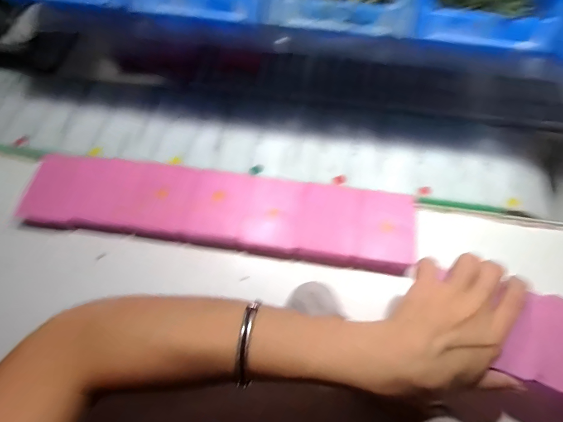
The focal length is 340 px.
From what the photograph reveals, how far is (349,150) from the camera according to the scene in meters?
0.396

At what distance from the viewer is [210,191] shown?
36.3cm

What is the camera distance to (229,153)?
0.401m

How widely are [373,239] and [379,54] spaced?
181 millimetres

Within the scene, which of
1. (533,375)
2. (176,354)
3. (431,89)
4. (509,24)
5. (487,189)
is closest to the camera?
(176,354)

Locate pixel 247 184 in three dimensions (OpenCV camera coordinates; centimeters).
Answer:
(-3.6, -2.8, 36.8)

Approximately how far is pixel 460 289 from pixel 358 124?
0.245m

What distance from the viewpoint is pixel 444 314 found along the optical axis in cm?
23.4

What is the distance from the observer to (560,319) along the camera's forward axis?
25.6 centimetres

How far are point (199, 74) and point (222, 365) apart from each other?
0.385 metres

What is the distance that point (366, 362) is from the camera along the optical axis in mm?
221

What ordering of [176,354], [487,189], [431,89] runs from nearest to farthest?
[176,354]
[487,189]
[431,89]

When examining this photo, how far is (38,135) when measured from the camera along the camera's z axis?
0.432 meters

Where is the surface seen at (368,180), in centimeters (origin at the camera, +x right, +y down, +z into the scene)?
(9.9, -3.4, 37.3)

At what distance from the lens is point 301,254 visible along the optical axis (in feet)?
1.104

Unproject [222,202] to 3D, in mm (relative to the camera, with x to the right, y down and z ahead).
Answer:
(-61, -9, 359)

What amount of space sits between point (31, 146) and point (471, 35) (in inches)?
19.53

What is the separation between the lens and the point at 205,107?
430mm

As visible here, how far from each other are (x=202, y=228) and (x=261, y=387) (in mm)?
159

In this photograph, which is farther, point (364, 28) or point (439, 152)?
point (439, 152)

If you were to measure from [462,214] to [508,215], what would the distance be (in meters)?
0.049

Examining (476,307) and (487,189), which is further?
(487,189)
